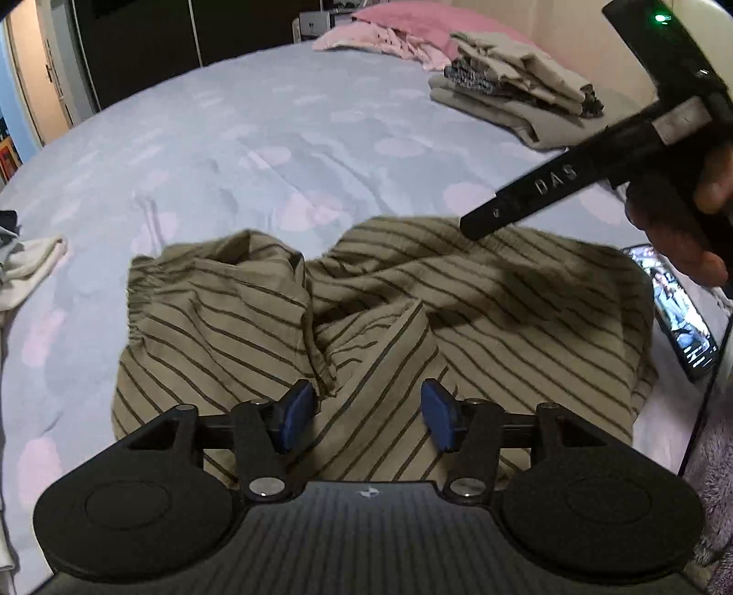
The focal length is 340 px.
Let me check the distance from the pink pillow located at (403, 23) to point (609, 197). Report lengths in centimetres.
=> 86.2 cm.
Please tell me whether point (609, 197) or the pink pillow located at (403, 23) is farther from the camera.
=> The pink pillow located at (403, 23).
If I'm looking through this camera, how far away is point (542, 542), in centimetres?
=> 4.2 cm.
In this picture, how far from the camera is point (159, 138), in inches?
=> 19.6 in.
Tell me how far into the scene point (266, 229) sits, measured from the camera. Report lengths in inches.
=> 11.8 in.
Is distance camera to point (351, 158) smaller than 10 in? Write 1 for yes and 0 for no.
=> 0
